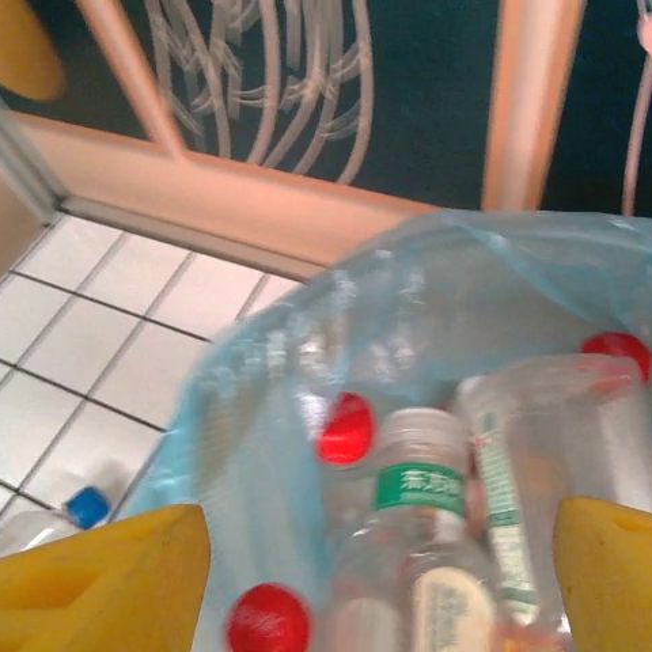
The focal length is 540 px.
Getting the blue cap located at (87, 508) to the green label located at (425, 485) means moving it which way on screen, right or left?
Right.
If the robot picked up the blue cap located at (87, 508) and carried it to the green label, would that object end up farther from the camera or closer to it than where it started?
Closer.
